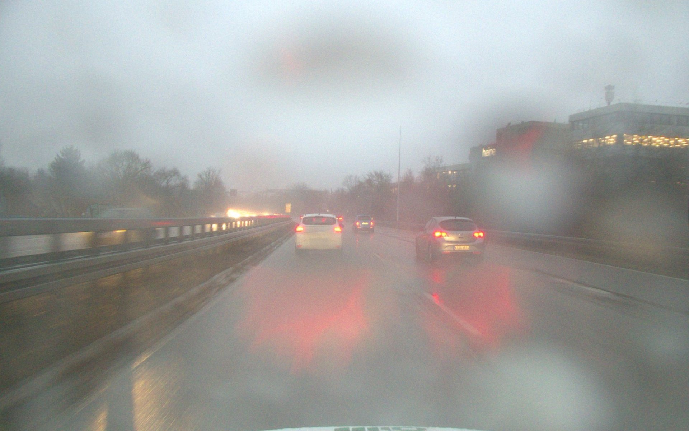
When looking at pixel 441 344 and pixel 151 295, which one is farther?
pixel 151 295

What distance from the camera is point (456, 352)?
6.83 meters

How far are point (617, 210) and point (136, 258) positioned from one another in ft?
71.0

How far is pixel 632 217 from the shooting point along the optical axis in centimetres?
2782

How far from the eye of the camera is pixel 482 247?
17.8 metres

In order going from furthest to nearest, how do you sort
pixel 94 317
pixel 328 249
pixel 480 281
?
1. pixel 328 249
2. pixel 480 281
3. pixel 94 317

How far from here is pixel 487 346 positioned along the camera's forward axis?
22.4ft

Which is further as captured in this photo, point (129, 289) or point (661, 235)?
point (661, 235)

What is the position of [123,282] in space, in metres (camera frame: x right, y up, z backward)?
(-4.36, -1.29, -11.14)

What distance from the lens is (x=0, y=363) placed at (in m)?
5.49

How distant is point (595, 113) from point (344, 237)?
16160 millimetres

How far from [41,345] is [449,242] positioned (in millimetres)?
13224

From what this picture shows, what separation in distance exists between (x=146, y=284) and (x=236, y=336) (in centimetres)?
461

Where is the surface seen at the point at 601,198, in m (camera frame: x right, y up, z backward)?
(11.94, 0.64, -27.53)

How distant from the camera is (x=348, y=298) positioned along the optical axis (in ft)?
64.4

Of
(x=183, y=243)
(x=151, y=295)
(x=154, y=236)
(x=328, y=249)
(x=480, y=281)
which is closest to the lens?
(x=151, y=295)

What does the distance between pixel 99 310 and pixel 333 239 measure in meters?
11.8

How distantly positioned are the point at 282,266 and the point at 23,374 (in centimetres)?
1433

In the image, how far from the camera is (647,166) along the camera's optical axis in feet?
85.6

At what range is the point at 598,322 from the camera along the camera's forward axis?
8.51 meters

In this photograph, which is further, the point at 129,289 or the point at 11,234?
the point at 129,289

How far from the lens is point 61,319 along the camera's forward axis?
751 cm

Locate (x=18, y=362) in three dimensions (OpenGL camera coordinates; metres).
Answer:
(-3.16, -1.36, -5.52)
